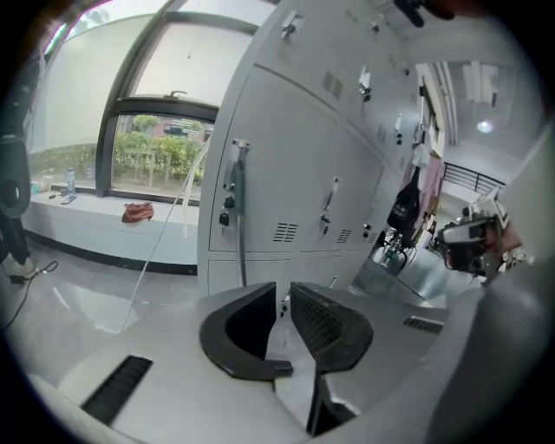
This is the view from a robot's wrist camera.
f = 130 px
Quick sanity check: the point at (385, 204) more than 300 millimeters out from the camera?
yep

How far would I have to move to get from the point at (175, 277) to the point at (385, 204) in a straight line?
1307 millimeters

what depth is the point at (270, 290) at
94 millimeters

